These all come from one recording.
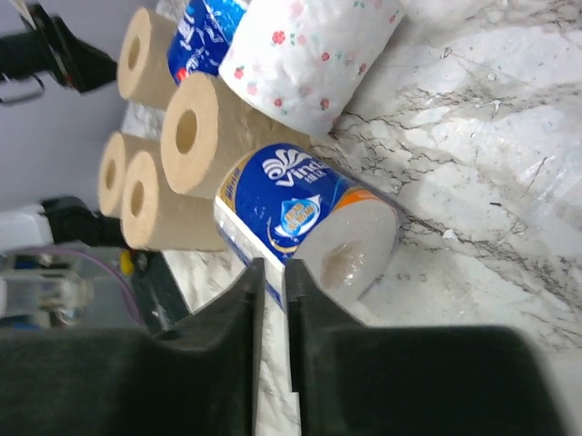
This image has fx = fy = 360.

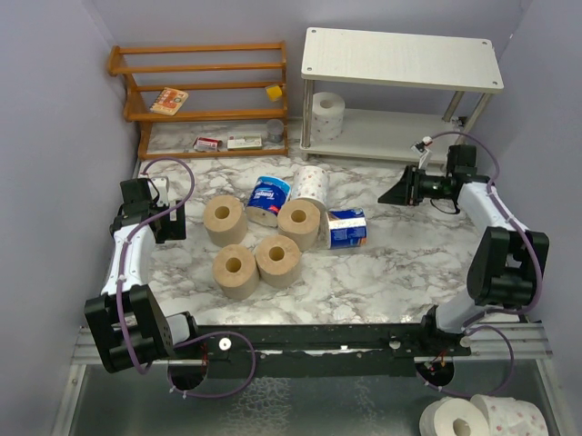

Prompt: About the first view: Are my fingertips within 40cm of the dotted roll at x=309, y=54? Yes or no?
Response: yes

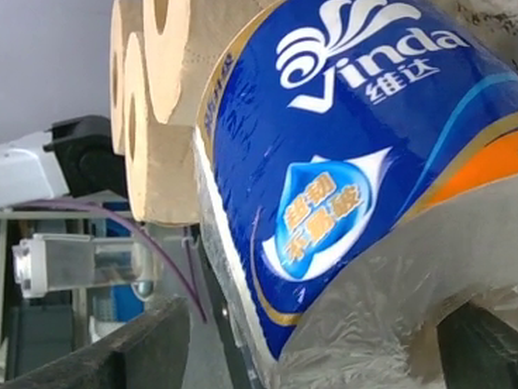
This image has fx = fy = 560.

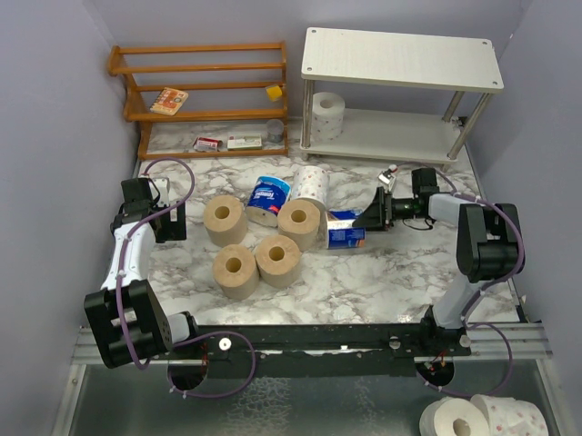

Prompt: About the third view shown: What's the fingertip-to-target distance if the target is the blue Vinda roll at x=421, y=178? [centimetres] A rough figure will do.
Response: 6cm

